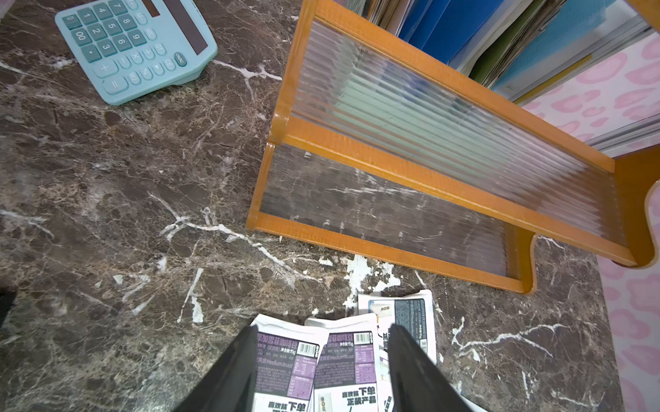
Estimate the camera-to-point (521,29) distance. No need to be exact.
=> 283 mm, roughly.
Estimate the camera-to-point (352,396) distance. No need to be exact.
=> 284 mm, roughly.
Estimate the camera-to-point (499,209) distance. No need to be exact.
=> 238 mm, roughly.
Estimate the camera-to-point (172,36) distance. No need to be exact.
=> 288 mm, roughly.
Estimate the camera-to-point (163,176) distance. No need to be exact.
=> 275 mm, roughly.
